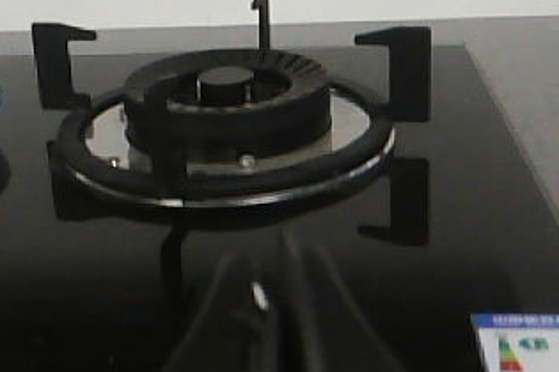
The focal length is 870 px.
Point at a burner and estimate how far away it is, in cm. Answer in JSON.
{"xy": [238, 126], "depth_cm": 41.5}
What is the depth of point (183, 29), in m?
0.739
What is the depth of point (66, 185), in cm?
42.1
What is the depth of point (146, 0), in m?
0.740
